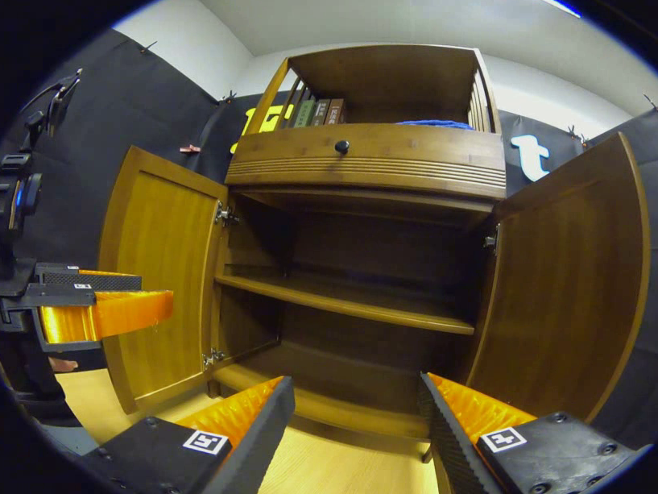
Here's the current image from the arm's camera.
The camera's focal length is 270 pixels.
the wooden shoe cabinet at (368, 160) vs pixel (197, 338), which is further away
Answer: pixel (197, 338)
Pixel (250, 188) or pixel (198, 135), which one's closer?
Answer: pixel (250, 188)
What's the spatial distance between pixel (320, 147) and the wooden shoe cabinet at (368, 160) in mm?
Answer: about 105 mm
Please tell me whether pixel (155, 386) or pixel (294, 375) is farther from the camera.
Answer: pixel (294, 375)
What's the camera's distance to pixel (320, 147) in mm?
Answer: about 466 mm
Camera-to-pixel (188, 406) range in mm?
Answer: about 462 mm
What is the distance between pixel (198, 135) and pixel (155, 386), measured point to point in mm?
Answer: about 1251 mm
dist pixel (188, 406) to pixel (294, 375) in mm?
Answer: about 320 mm
